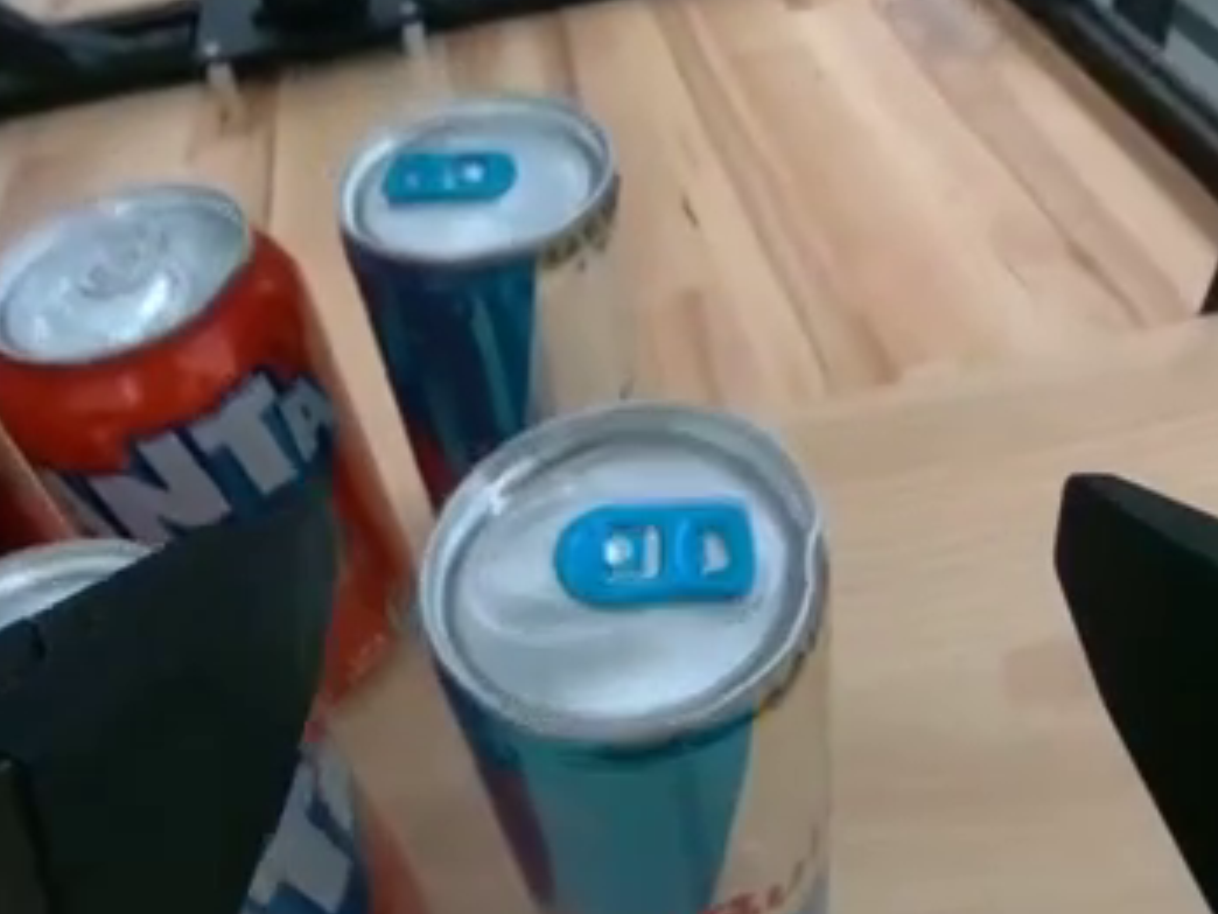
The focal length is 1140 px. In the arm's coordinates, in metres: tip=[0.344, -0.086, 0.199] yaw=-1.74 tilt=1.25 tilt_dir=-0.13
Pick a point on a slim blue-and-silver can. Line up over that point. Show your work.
Slim blue-and-silver can: at (621, 649)
Spot straight below the gripper: (727, 722)
Gap right in the image ≈ -0.012 m
Gap up in the image ≈ 0.009 m
Image right, in the arm's axes = (cos(yaw), sin(yaw)) = (cos(-1.74), sin(-1.74)) = (-0.168, -0.986)
Image up, in the arm's axes = (-sin(yaw), cos(yaw)) = (0.986, -0.168)
Move = gap right × image right + gap up × image up = -0.012 × (-0.168, -0.986) + 0.009 × (0.986, -0.168) = (0.011, 0.010) m
New position = tip + move = (0.344, -0.086) + (0.011, 0.010) = (0.355, -0.076) m
Length of the move = √(0.011² + 0.010²) = 0.015 m
Lined up already (within 0.02 m)? 0.015 < 0.02, so yes
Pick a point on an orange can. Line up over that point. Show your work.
Orange can: at (159, 418)
Spot straight below the gripper: (727, 722)
Gap right in the image ≈ -0.099 m
Gap up in the image ≈ 0.079 m
Image right, in the arm's axes = (cos(yaw), sin(yaw)) = (cos(-1.74), sin(-1.74)) = (-0.168, -0.986)
Image up, in the arm's axes = (-sin(yaw), cos(yaw)) = (0.986, -0.168)
Move = gap right × image right + gap up × image up = -0.099 × (-0.168, -0.986) + 0.079 × (0.986, -0.168) = (0.095, 0.084) m
New position = tip + move = (0.344, -0.086) + (0.095, 0.084) = (0.439, -0.002) m
Length of the move = √(0.095² + 0.084²) = 0.127 m
Lined up already (within 0.02 m)? 0.127 ≥ 0.02, so no
